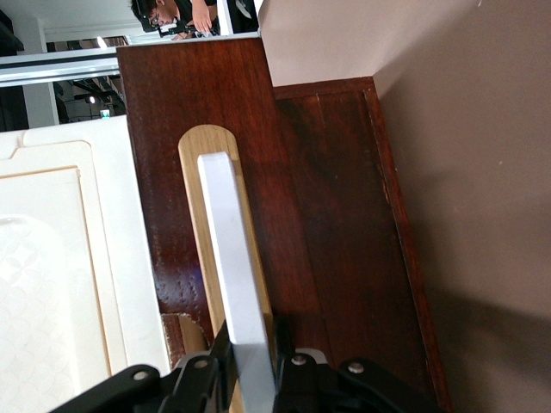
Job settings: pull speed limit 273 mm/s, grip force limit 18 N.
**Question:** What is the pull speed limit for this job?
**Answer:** The pull speed limit is 273 mm/s.

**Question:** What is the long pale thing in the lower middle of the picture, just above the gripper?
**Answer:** It is a white bar handle mounted on a light wooden backing plate.

**Question:** Between the close-up white bar handle near 234,301 and point 346,276, which is further from where the shot was taken?
**Answer:** Point 346,276.

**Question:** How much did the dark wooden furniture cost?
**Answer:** The photo can't show what it cost, so I can't tell.

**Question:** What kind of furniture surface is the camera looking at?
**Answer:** It is looking at dark reddish-brown wooden furniture next to a cream-coloured panel, with a plain wall alongside.

**Question:** Please report the distance between the lens and point 235,181.
**Answer:** 140 millimeters.

